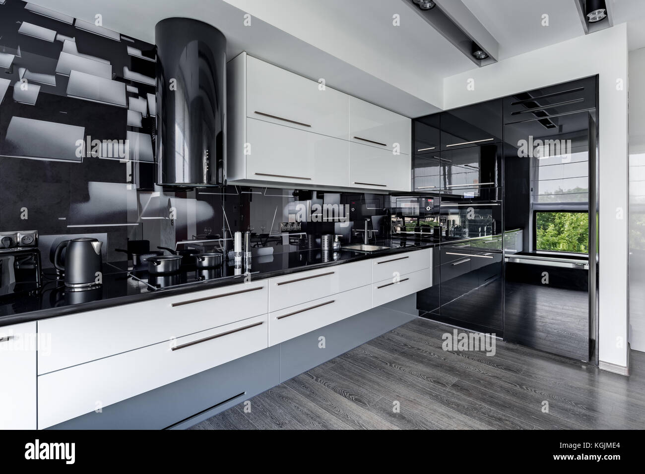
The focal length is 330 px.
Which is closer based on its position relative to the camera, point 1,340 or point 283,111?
point 1,340

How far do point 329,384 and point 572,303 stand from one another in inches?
83.6

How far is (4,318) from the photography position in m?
1.17

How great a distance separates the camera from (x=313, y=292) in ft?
7.81

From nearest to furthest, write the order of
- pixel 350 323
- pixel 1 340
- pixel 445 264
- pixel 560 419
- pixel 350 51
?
pixel 1 340 < pixel 560 419 < pixel 350 51 < pixel 350 323 < pixel 445 264

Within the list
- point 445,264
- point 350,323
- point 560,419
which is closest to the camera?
point 560,419

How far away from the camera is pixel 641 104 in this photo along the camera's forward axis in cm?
290

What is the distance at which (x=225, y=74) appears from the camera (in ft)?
6.91

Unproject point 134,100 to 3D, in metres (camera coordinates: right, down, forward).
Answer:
(-1.22, -0.88, 2.14)

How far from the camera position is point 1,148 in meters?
1.69

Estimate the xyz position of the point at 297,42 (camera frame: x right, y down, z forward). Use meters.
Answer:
(-0.16, -1.25, 2.12)

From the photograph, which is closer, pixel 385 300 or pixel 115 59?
pixel 115 59

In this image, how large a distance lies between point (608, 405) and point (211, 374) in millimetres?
2503

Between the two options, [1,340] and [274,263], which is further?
[274,263]

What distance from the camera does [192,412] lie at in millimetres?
1908

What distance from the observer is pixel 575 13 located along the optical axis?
7.98ft

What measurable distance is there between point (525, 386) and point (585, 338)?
0.81m

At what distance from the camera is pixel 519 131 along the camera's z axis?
3.02 metres

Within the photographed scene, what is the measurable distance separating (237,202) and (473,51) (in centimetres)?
225

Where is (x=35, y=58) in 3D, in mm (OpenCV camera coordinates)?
(-1536, -955, 1770)

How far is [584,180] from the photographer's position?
2688mm

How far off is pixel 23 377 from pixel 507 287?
3442mm

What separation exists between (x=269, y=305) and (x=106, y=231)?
1.08 m
